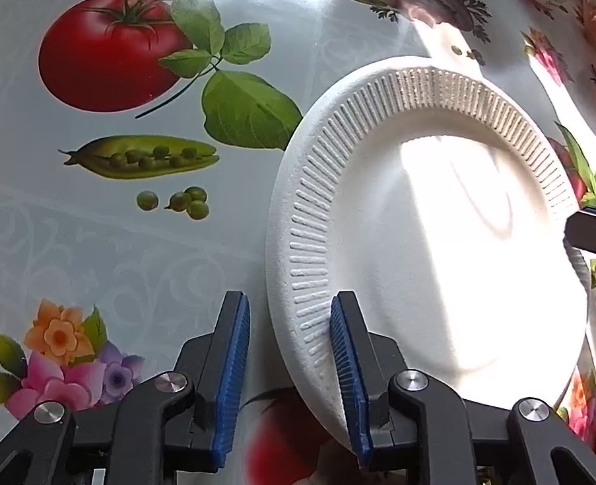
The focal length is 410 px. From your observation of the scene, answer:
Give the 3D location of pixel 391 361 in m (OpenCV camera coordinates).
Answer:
(0.022, 0.028, 0.092)

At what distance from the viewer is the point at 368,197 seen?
15.1 centimetres

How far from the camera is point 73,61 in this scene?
0.139 m

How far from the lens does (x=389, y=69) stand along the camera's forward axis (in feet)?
0.500

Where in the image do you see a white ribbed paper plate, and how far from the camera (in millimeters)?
[421,234], 158 millimeters

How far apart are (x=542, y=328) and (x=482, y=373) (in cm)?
4.3

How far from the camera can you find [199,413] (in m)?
0.076

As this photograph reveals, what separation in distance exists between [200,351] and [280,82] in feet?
0.390

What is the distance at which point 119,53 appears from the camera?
145 mm

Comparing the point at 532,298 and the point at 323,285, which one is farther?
the point at 532,298

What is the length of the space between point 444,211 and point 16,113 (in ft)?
0.595

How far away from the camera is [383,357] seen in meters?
0.094

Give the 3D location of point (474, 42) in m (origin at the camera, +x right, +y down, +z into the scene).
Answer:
(0.113, -0.123, 0.216)

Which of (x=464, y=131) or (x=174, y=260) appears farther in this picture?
(x=464, y=131)

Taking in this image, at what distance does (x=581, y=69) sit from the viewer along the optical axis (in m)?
0.263

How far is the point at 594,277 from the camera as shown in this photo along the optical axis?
0.199 m

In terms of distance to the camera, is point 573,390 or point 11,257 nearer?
point 11,257

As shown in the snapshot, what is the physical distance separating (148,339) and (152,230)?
0.037 metres
